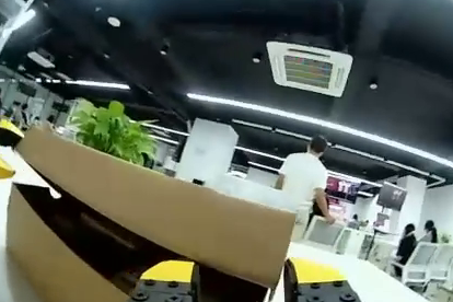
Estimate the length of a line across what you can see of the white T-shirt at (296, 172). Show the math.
Real size ≈ 42.8 cm
Endpoints: (283, 162), (315, 188)
Apparent size = √((315 − 283)² + (188 − 162)²) = 41 px
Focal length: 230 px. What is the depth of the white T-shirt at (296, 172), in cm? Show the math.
Depth = focal length × real size ÷ apparent size = 230 × 42.8 ÷ 41 = 240.1 cm
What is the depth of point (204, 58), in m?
3.22
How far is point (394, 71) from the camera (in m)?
2.14
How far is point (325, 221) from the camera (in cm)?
230.8
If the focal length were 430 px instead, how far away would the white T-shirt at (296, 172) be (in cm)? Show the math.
Depth = focal length × real size ÷ apparent size = 430 × 42.8 ÷ 41 = 448.9 cm
